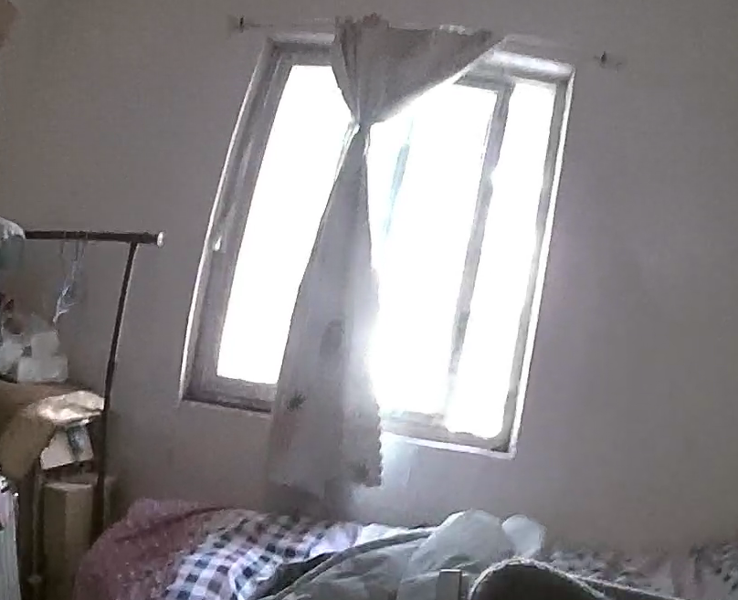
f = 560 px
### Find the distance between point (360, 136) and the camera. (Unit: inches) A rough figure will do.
60in

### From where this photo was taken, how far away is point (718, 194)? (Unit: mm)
1415mm

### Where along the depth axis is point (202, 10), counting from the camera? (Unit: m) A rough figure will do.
1.74m

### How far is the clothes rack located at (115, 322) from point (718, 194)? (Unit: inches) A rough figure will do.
70in

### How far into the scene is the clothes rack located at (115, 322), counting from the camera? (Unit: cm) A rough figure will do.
152cm

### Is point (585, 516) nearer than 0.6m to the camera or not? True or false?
false

